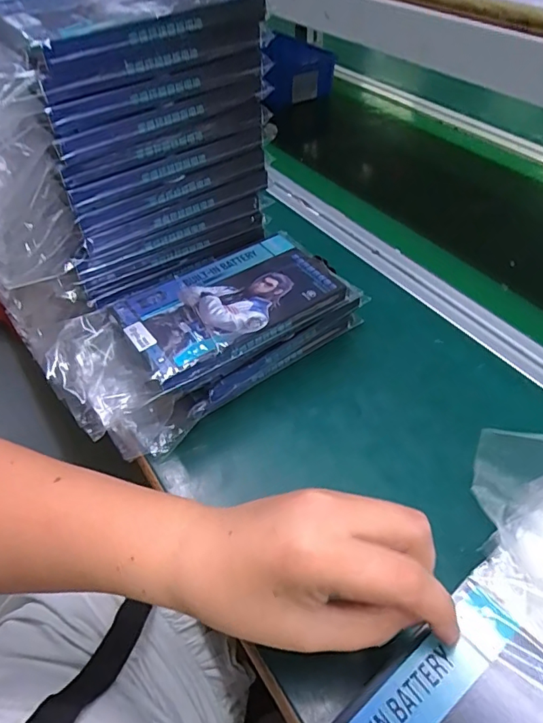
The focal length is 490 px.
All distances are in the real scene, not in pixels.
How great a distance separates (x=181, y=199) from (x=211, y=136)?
0.171 ft

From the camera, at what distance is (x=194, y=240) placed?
0.411 m

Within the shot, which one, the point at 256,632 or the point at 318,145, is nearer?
the point at 256,632

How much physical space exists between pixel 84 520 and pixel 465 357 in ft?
1.079

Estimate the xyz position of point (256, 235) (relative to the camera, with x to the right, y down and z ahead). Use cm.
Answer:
(-1.3, -11.3, 44.2)

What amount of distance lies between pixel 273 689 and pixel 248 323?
0.751 feet

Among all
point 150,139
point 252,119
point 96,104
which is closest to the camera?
point 96,104

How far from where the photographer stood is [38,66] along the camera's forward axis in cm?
28.1

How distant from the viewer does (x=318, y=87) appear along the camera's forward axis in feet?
2.652

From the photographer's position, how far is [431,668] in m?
0.214

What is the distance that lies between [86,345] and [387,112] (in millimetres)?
651

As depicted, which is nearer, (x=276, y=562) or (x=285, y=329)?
(x=276, y=562)

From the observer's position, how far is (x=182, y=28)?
12.49 inches

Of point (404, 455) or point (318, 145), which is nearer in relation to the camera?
point (404, 455)

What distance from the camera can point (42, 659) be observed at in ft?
1.206

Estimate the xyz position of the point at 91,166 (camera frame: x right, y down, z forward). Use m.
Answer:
(-0.122, -0.133, 0.335)

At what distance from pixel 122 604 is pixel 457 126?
30.91 inches

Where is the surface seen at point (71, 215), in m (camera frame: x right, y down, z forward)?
(-0.140, -0.102, 0.345)

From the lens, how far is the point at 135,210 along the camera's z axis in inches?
14.42

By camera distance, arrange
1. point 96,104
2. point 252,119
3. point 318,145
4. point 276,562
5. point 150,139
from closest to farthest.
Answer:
point 276,562 < point 96,104 < point 150,139 < point 252,119 < point 318,145

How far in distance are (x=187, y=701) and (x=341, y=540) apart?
0.900 ft

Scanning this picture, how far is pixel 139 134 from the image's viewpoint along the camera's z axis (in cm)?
33.9

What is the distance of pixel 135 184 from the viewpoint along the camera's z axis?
0.358 meters
